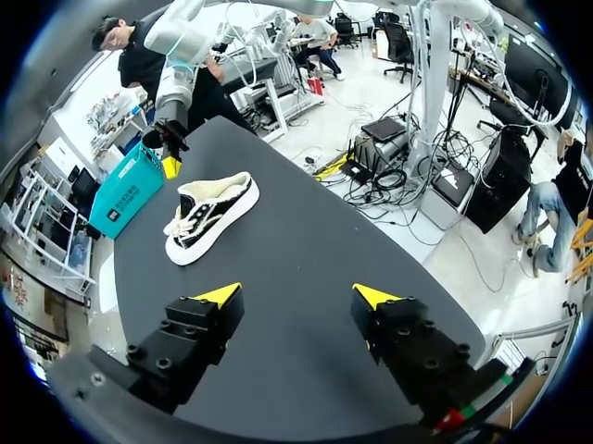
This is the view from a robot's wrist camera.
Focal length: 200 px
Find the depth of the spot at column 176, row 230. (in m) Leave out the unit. 0.339
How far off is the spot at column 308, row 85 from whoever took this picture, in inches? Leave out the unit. 72.8
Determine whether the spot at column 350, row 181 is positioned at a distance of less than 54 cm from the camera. no
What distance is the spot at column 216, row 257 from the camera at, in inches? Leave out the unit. 15.0
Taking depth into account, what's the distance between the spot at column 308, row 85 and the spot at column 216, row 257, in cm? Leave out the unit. 217.4
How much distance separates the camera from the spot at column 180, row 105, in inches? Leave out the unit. 13.1
